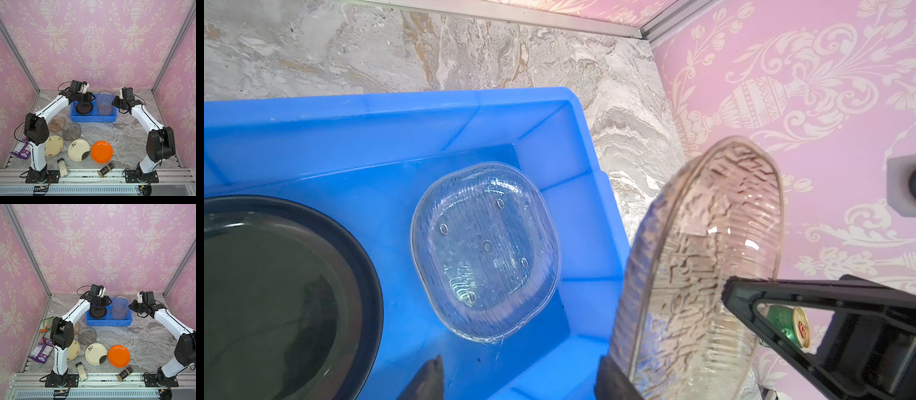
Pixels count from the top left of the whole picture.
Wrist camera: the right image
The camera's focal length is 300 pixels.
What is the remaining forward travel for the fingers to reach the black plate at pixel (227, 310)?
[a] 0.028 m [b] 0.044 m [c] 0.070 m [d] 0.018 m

[c]

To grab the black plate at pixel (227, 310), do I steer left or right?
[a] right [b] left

[b]

